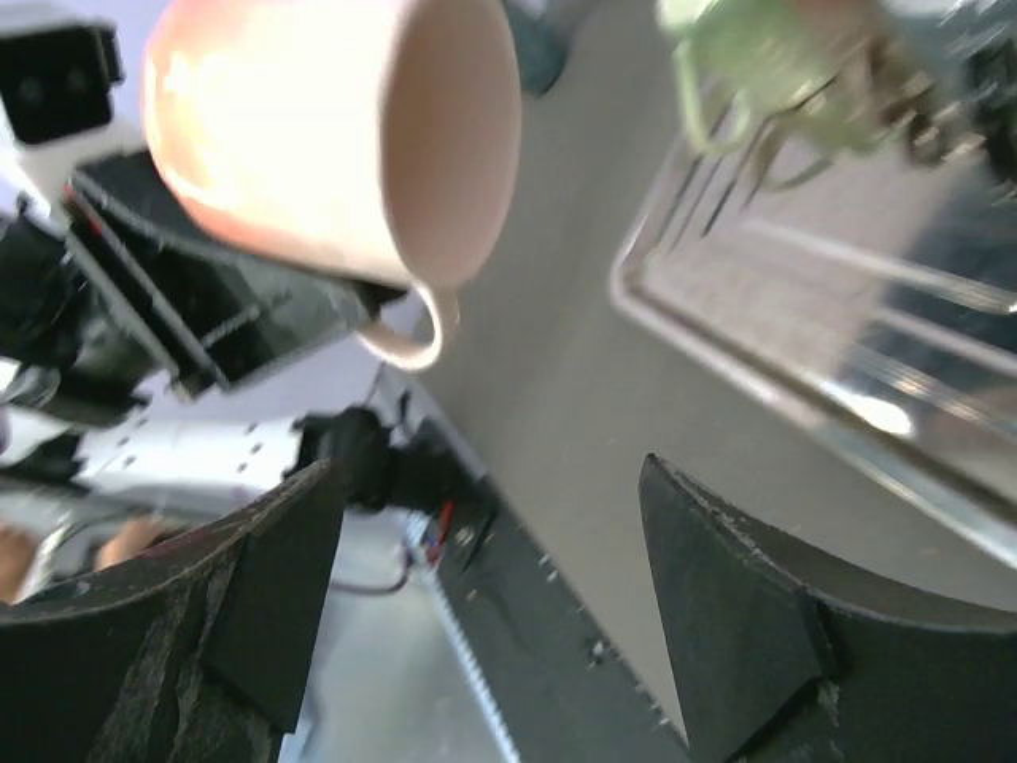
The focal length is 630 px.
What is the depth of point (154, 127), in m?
0.172
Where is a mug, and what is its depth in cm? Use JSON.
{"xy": [337, 135], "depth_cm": 14.5}
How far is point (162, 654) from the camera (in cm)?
6.8
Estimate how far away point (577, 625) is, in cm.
41.9
